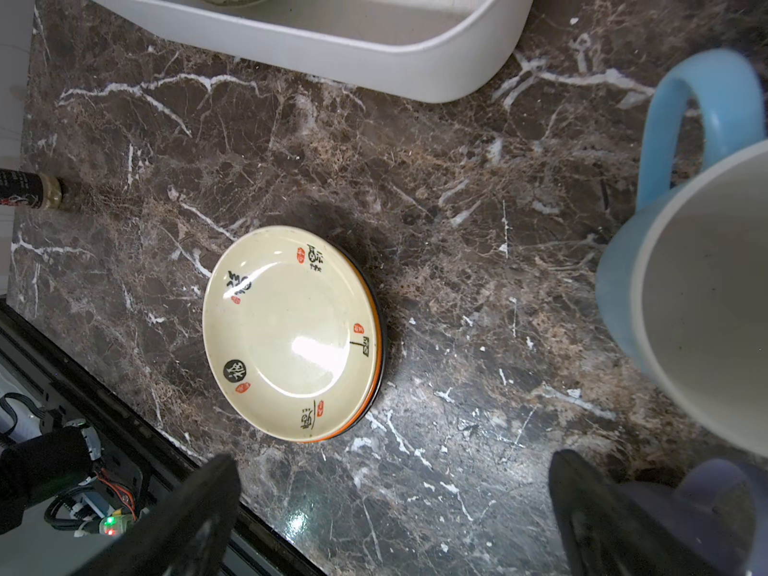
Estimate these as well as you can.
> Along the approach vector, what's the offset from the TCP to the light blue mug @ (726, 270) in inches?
Along the gripper's pointing direction, the light blue mug @ (726, 270) lies ahead of the fingertips by 3.4 in.
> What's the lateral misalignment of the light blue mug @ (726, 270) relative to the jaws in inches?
The left/right gap between the gripper fingers and the light blue mug @ (726, 270) measures 6.8 in to the right.
